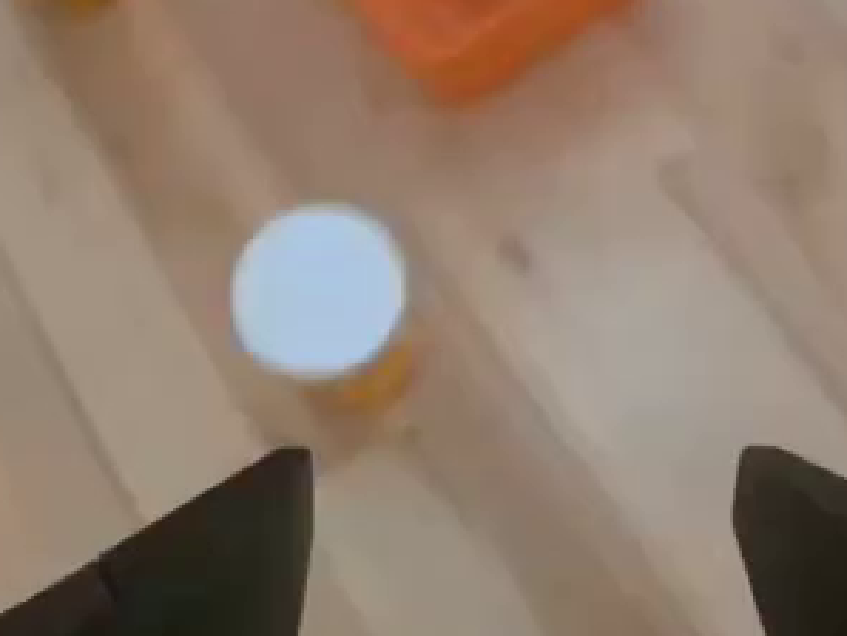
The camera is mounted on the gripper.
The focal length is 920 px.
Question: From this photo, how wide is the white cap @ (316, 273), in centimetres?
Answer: 4.4 cm

